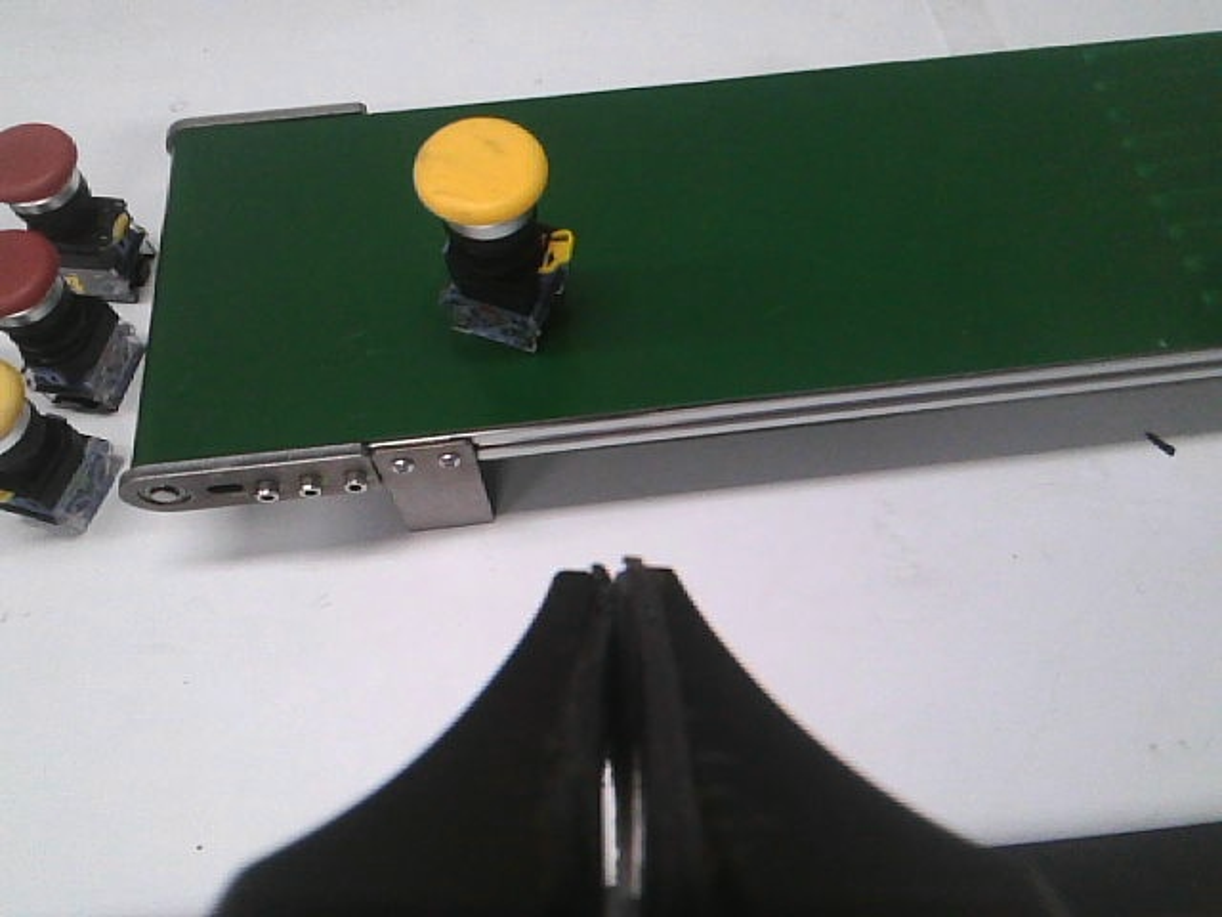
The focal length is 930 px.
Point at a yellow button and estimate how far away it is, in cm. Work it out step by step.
Location: (482, 170)
Endpoints: (415, 170), (547, 170)
Span in pixels = 547 - 415 = 132 px
Actual span ≈ 3.8 cm
Distance = focal length × actual span / span in pixels = 930 × 3.8 / 132 = 26.8 cm
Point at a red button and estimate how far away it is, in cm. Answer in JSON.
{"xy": [35, 151], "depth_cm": 36.1}
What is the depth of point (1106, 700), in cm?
33.5
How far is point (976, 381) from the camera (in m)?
0.320
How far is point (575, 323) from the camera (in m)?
0.329
